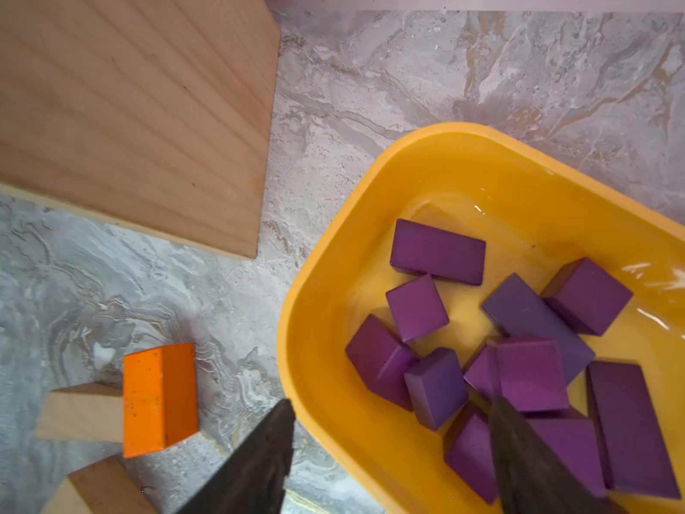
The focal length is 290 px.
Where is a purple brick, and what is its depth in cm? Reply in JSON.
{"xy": [382, 359], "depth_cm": 17.2}
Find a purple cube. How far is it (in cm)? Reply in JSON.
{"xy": [431, 250], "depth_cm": 18.9}
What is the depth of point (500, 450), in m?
0.086
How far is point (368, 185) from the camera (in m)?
0.154
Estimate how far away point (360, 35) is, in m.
0.257
